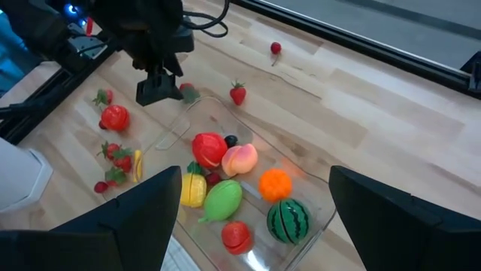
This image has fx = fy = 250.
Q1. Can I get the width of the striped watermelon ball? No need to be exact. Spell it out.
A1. Two inches

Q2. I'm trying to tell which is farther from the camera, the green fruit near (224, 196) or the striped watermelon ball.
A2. The green fruit

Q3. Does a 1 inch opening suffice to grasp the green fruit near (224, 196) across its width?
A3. No

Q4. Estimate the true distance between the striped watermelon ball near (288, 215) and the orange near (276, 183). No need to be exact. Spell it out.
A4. Two inches

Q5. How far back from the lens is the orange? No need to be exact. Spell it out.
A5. Fifteen inches

